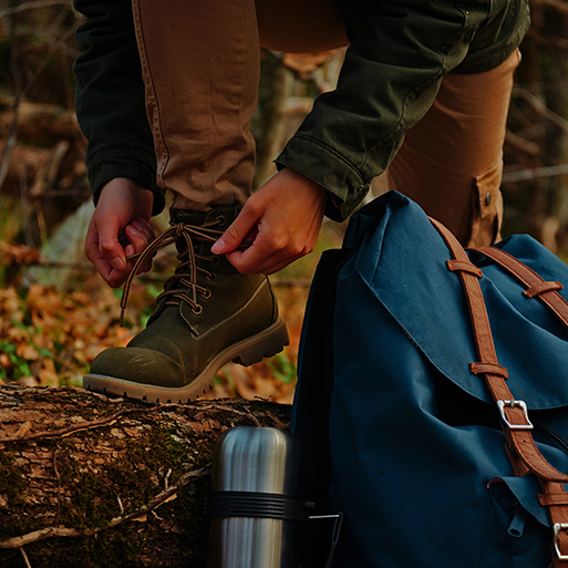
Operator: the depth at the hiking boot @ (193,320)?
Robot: Close to 0.939 m.
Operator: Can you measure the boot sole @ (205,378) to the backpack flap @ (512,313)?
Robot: roughly 0.351 m
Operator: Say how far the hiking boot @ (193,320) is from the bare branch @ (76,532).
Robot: Best guess: 0.258 m.
